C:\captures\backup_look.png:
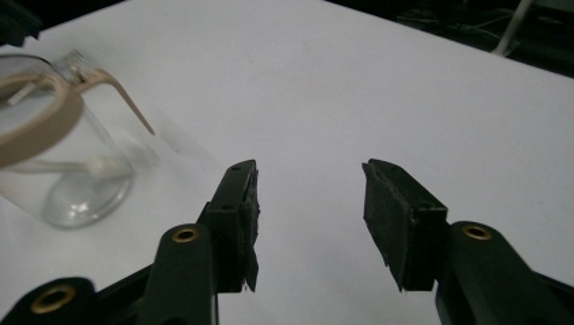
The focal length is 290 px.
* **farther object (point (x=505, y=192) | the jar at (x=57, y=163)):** point (x=505, y=192)
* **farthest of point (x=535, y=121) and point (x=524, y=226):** point (x=535, y=121)
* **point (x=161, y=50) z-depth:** 0.397 metres
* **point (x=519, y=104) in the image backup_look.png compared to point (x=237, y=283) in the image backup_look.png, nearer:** point (x=237, y=283) in the image backup_look.png
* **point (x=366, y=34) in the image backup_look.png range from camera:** 0.383 metres
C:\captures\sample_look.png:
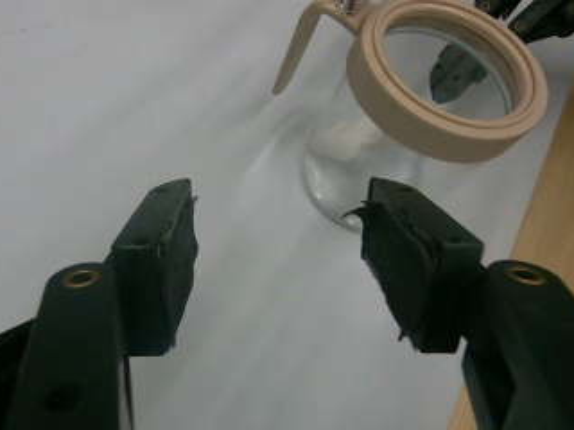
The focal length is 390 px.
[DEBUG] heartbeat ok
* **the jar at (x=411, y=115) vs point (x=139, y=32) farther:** point (x=139, y=32)
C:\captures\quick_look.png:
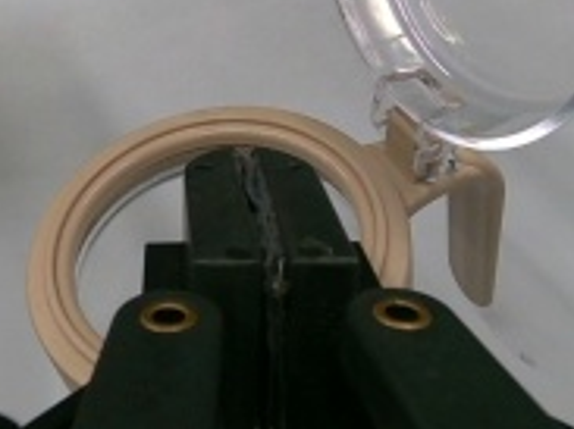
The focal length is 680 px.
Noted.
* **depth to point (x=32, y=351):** 0.232 metres
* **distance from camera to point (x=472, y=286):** 0.202 metres
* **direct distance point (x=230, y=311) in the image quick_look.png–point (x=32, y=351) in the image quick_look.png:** 0.176 metres
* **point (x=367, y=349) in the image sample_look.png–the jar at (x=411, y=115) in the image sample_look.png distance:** 0.115 metres
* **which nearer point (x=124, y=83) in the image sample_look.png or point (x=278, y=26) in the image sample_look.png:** point (x=124, y=83) in the image sample_look.png
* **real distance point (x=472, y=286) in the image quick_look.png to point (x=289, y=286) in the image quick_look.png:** 0.133 metres
